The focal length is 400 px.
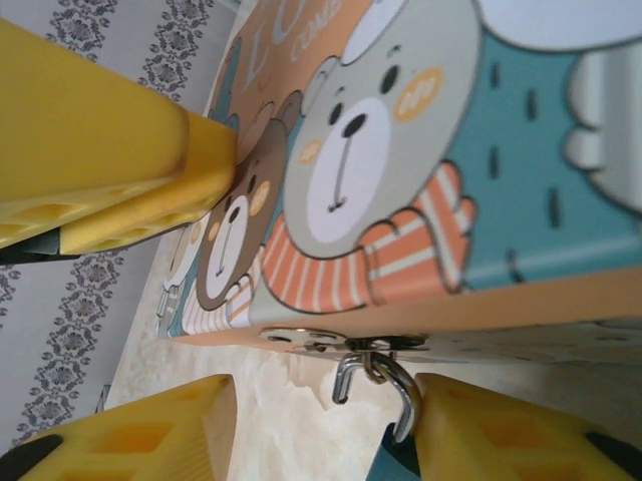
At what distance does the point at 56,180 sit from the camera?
0.069 metres

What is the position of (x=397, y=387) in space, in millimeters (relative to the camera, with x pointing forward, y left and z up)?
(81, -16, -29)

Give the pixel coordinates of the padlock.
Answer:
(378, 389)

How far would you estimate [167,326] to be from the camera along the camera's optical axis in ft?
0.390

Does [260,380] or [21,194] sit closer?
[21,194]

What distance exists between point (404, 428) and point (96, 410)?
75.4cm

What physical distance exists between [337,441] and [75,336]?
2.138 feet

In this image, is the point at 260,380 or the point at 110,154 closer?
the point at 110,154

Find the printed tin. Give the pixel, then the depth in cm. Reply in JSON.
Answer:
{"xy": [431, 150], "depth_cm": 4.4}

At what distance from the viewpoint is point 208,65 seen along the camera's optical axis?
0.700m

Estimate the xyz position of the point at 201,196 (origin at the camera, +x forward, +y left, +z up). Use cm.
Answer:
(10.4, 3.2, 1.3)

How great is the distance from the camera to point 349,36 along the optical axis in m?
0.070

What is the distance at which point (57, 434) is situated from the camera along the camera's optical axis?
0.065 meters

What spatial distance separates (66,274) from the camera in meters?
0.633

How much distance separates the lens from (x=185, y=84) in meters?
0.686

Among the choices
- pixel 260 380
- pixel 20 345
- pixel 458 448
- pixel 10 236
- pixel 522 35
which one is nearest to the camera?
pixel 522 35

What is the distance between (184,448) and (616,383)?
0.088 m

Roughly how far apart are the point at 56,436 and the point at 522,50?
8.5 centimetres

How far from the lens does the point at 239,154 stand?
4.28 inches
